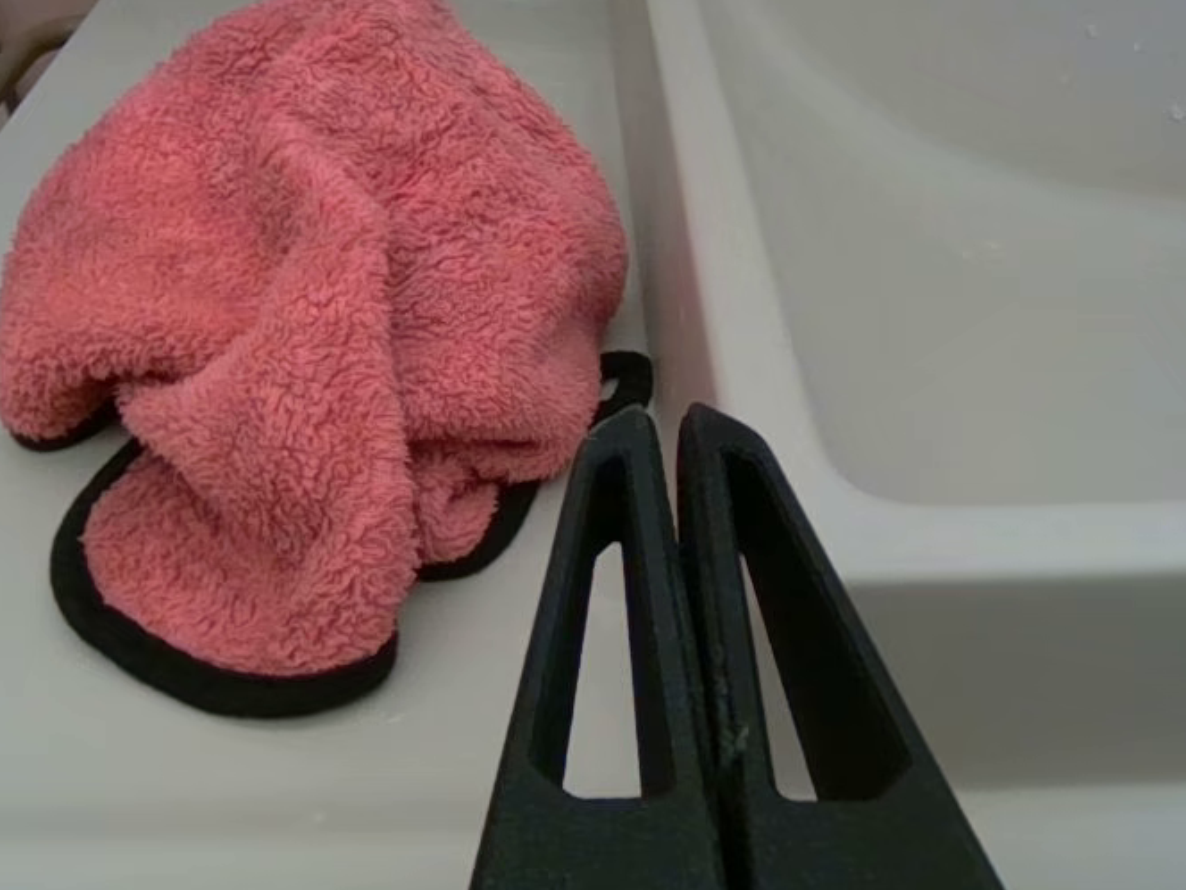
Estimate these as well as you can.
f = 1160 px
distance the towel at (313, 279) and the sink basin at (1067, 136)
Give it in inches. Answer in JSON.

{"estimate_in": 14.5}

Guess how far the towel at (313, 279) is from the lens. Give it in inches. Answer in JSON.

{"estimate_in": 8.4}

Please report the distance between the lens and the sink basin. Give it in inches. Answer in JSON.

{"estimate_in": 18.2}

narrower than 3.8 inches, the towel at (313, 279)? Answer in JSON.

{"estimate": false}

